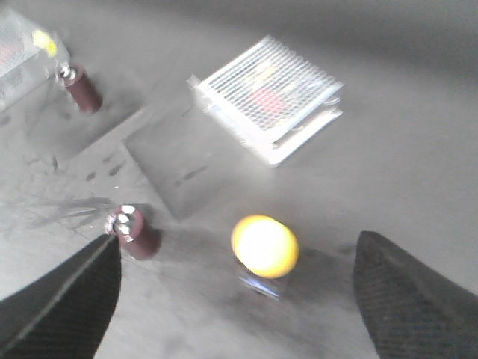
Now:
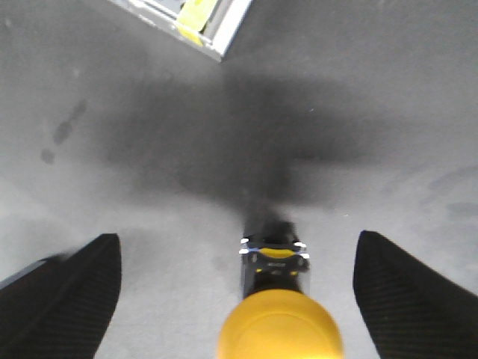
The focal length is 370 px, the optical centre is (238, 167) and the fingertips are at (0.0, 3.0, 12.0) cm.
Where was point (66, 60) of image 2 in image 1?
[205, 149]
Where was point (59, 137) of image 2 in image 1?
[187, 177]
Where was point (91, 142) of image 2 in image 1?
[200, 183]
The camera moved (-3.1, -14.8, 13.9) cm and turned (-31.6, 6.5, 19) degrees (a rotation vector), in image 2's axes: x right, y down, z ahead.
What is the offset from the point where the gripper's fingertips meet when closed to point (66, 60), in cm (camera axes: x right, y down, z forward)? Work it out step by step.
In image 1: (205, 149)
Lens distortion: small
Corrected for the turn = (205, 149) rotated by (31.6, -6.5, -19) degrees = (107, -60)
Disparity in y = -60 − 60 = -120 px
Pixels from centre = -60 − 167 = -227 px
Depth = (focal length × move down − pixels from centre × move ahead) ÷ disparity = (370 × (-14.8) − (-227) × 13.9) ÷ (-120) = (-5476 − (-3155.3)) ÷ (-120) = -2320.7 ÷ (-120) = 19.3 cm
Right of the camera = (x − centre x) × depth ÷ focal length = (66 − 238) × 19.3 ÷ 370 = -9.0 cm
Down from the camera = (y − centre y) × depth ÷ focal length = (60 − 167) × 19.3 ÷ 370 = -5.6 cm
Offset = (right, down, depth) − fingertips = (-9.0, -5.6, 19.3) − (0.0, 3.0, 12.0) = (-9.0, -8.6, 7.3) cm
Would closing now pinch that exact spot? no
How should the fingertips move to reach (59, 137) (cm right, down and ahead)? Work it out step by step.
In image 1: (187, 177)
Lens distortion: small
Corrected for the turn = (187, 177) rotated by (31.6, -6.5, -19) degrees = (102, -17)
Disparity in y = -17 − 137 = -154 px
Pixels from centre = -17 − 167 = -184 px
Depth = (focal length × move down − pixels from centre × move ahead) ÷ disparity = (370 × (-14.8) − (-184) × 13.9) ÷ (-154) = (-5476 − (-2557.6)) ÷ (-154) = -2918.4 ÷ (-154) = 19.0 cm
Right of the camera = (x − centre x) × depth ÷ focal length = (59 − 238) × 19.0 ÷ 370 = -9.2 cm
Down from the camera = (y − centre y) × depth ÷ focal length = (137 − 167) × 19.0 ÷ 370 = -1.5 cm
Offset = (right, down, depth) − fingertips = (-9.2, -1.5, 19.0) − (0.0, 3.0, 12.0) = (-9.2, -4.5, 7.0) cm
Would closing now pinch that exact spot? no
